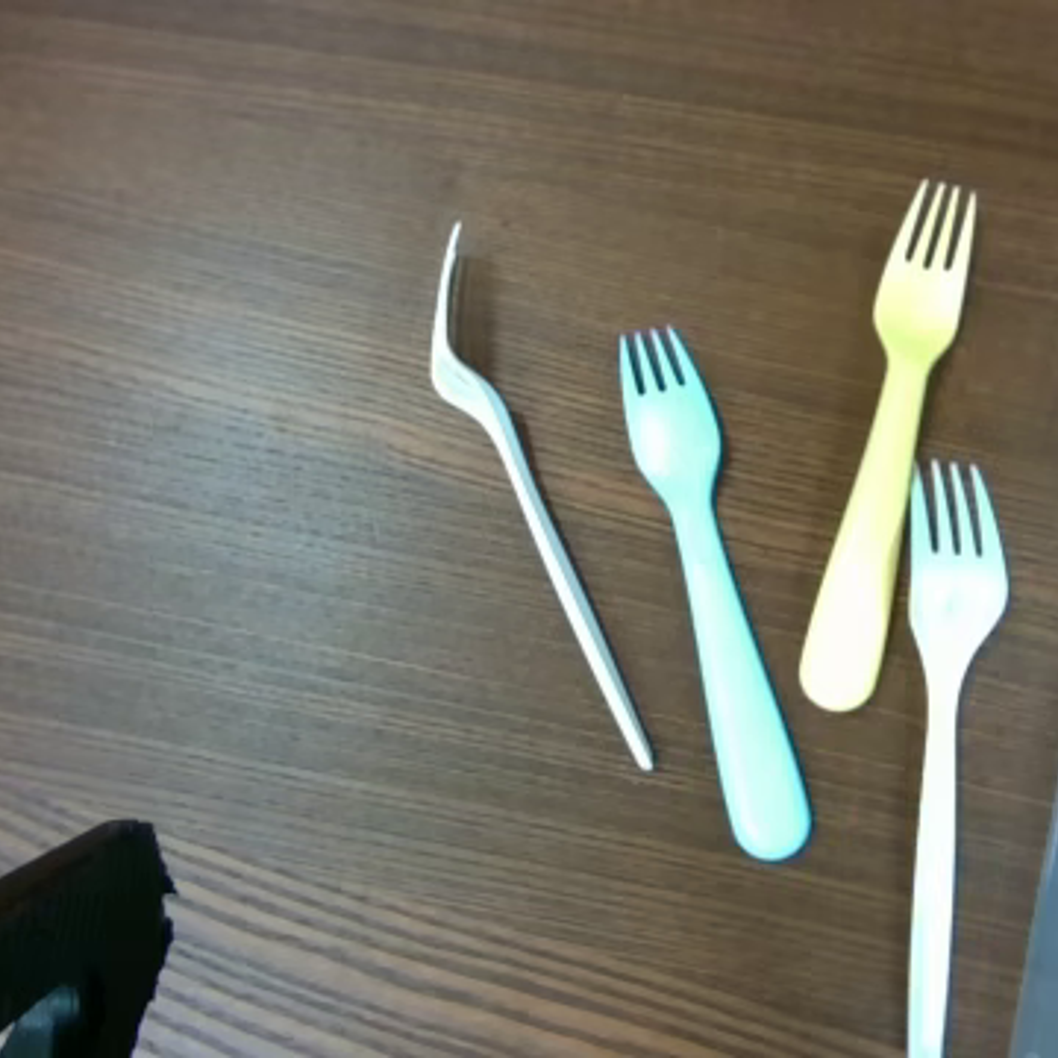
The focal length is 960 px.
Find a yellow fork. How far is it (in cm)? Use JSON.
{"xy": [927, 274], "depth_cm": 28.7}
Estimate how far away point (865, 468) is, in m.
0.276
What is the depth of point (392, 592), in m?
0.279
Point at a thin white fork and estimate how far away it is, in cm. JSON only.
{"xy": [959, 568], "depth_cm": 26.6}
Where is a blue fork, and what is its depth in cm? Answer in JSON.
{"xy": [665, 395], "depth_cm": 27.6}
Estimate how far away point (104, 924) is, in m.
0.085
